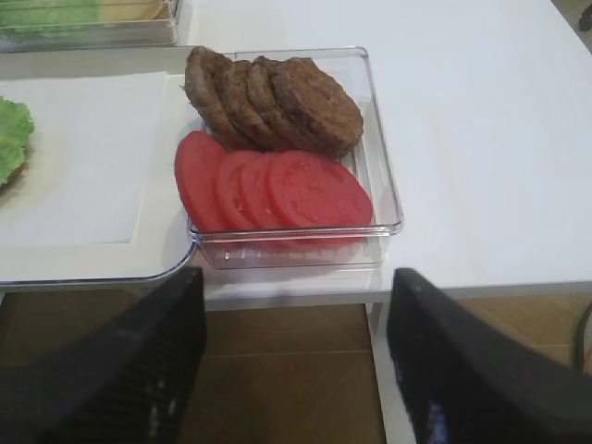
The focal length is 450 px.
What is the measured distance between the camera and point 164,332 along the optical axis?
0.095 m

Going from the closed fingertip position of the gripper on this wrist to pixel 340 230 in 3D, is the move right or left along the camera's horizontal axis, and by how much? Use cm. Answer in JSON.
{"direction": "right", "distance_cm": 2.6}

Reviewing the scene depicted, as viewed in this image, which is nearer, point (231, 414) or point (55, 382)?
point (55, 382)

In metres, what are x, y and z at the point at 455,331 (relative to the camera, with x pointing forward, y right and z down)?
(0.084, 0.029, 0.023)

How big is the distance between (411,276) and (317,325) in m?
1.093

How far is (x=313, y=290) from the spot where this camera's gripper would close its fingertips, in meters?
0.182

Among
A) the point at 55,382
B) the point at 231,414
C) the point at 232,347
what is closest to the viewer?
the point at 55,382

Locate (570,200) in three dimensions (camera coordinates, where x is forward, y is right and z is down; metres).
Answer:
(0.345, 0.206, -0.006)

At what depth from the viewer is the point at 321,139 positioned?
1.075ft

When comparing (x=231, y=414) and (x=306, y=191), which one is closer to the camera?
(x=306, y=191)

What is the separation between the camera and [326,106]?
1.149ft

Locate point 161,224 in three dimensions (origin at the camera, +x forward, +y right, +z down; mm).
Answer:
(332, -101, 12)

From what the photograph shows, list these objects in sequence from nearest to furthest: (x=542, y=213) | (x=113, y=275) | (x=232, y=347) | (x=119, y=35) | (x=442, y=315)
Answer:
(x=442, y=315), (x=113, y=275), (x=542, y=213), (x=119, y=35), (x=232, y=347)

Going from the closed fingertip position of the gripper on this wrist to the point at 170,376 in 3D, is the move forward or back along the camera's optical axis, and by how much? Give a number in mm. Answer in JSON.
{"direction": "back", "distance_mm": 23}

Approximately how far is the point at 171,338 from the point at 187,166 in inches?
7.55

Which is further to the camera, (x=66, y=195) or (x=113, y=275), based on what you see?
(x=66, y=195)

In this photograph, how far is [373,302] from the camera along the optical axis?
0.310m

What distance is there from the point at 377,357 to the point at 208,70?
0.936 metres

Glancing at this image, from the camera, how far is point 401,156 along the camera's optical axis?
0.375 metres

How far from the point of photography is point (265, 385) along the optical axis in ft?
3.532

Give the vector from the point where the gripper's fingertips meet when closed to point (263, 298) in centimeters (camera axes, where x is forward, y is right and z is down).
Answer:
(17.9, -2.3, 3.5)

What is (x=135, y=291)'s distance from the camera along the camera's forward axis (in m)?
0.288

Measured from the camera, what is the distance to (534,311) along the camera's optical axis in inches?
48.34

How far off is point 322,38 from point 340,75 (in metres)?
0.116

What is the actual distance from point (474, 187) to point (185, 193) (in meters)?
0.221

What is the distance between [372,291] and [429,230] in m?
0.067

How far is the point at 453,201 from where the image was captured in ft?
1.135
